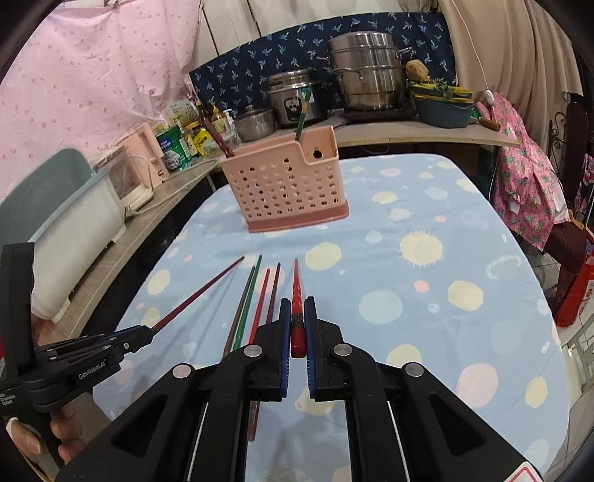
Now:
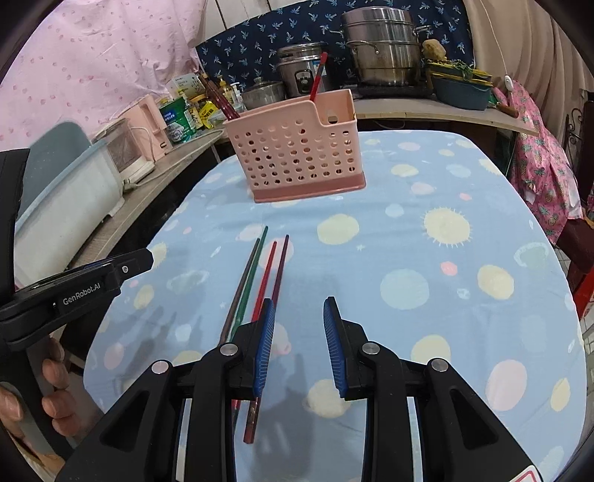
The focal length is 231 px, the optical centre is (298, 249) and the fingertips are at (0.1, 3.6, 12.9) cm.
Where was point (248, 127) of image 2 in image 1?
[241, 166]
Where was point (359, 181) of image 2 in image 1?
[342, 211]
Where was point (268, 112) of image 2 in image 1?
[259, 152]
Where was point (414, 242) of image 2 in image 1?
[391, 264]
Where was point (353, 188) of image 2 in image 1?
[337, 218]
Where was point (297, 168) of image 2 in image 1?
[286, 202]
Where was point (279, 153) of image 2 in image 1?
[270, 188]
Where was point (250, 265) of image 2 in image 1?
[247, 289]
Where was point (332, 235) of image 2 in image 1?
[318, 262]
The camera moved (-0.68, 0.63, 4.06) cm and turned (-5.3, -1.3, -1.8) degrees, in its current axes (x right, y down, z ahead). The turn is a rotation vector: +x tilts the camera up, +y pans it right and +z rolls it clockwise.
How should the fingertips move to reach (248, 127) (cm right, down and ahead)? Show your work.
Match in image 1: (241, 166)
Lens distortion: too large to triangulate
Estimated depth ≈ 28.5 cm
Right of the camera ≈ -7.1 cm
Down from the camera ≈ -17.0 cm
From the fingertips = (right, down, depth) − fingertips = (-7.1, -17.0, 28.5) − (0.1, 3.6, 12.9) = (-7.2, -20.6, 15.6) cm
Between the fingers? no
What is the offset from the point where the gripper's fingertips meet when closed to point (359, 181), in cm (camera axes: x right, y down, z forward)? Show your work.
Match in image 1: (342, 211)
Lens distortion: small
With the camera's turn undone = (342, 211) rotated by (5.3, 1.3, 1.8) degrees = (350, 190)
Disparity in x = 350 − 359 = -9 px, too small to triangulate
Estimated depth ≈ 33.3 cm
Right of the camera ≈ 9.2 cm
Down from the camera ≈ -10.3 cm
From the fingertips = (right, down, depth) − fingertips = (9.2, -10.3, 33.3) − (0.1, 3.6, 12.9) = (9.1, -13.9, 20.4) cm
Between the fingers? no
